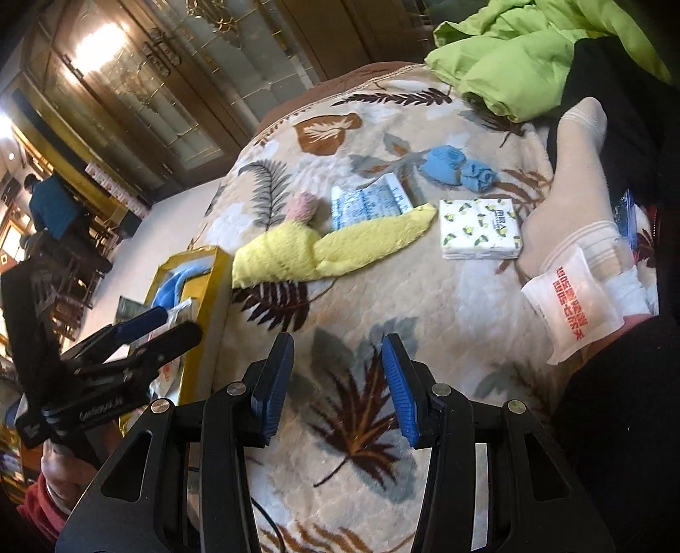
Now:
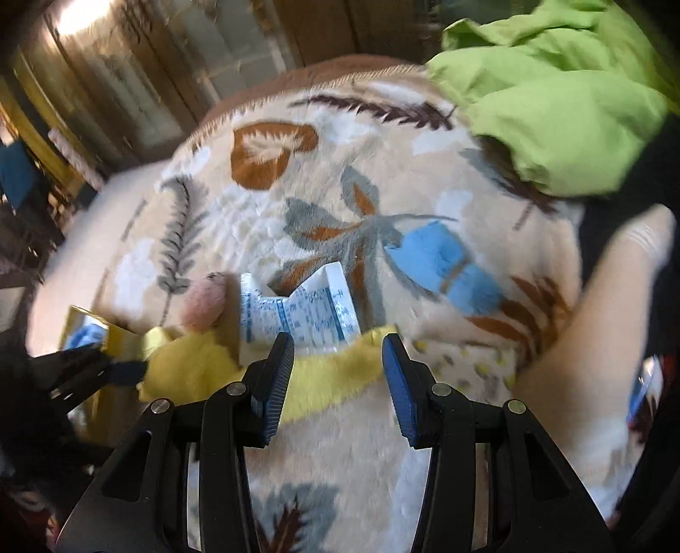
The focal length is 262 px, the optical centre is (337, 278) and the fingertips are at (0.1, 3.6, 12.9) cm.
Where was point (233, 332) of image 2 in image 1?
[326, 228]
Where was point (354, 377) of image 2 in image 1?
[413, 228]
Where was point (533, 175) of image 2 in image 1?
[500, 109]
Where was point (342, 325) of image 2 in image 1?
[400, 206]
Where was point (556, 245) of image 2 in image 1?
[530, 150]
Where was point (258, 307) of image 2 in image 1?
[346, 199]
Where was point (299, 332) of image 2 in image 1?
[374, 211]
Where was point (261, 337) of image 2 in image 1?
[348, 221]
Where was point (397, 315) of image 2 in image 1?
[434, 200]
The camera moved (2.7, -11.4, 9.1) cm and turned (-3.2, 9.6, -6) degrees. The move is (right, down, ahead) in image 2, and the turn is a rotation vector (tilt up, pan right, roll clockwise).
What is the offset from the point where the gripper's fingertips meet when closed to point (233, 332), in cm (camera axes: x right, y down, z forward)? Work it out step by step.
In image 1: (326, 228)
Lens distortion: small
Corrected for the turn = (326, 228) rotated by (3.2, -9.6, 6) degrees = (287, 208)
Parallax in y = 208 - 332 = -124 px
Pixels from centre = 208 - 278 = -70 px
Depth = (focal length * move down - pixels from centre * move ahead) / parallax = (262 * (-11.4) - (-70) * 9.1) / (-124) = (-2986.8 - (-637)) / (-124) = -2349.8 / (-124) = 19.0 cm
Right of the camera ≈ -8.1 cm
Down from the camera ≈ 4.2 cm
From the fingertips = (right, down, depth) - fingertips = (-8.1, 4.2, 19.0) - (0.1, 3.6, 12.9) = (-8.2, 0.6, 6.1) cm
Between the fingers? no
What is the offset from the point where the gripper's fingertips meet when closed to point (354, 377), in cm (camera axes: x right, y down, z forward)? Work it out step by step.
In image 1: (413, 228)
Lens distortion: small
Corrected for the turn = (413, 228) rotated by (3.2, -9.6, 6) degrees = (373, 220)
Parallax in y = 220 - 377 = -157 px
Pixels from centre = 220 - 278 = -58 px
Depth = (focal length * move down - pixels from centre * move ahead) / parallax = (262 * (-11.4) - (-58) * 9.1) / (-157) = (-2986.8 - (-527.8)) / (-157) = -2459 / (-157) = 15.7 cm
Right of the camera ≈ 1.0 cm
Down from the camera ≈ 6.3 cm
From the fingertips = (right, down, depth) - fingertips = (1.0, 6.3, 15.7) - (0.1, 3.6, 12.9) = (0.9, 2.7, 2.8) cm
Between the fingers? no
